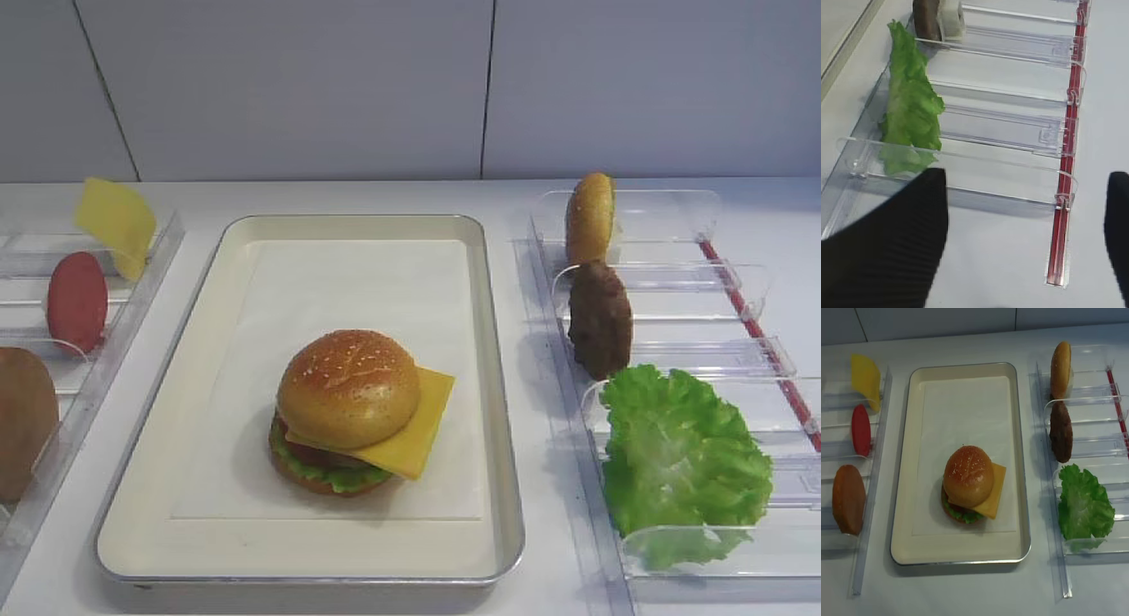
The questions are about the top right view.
gripper-frame offset to the red strip at x=1065, y=192: Right 29 mm; down 105 mm; forward 155 mm.
the lettuce at x=910, y=103 side relative to gripper (left/right): Left.
tool tip to the lettuce at x=910, y=103 along axis: 146 mm.
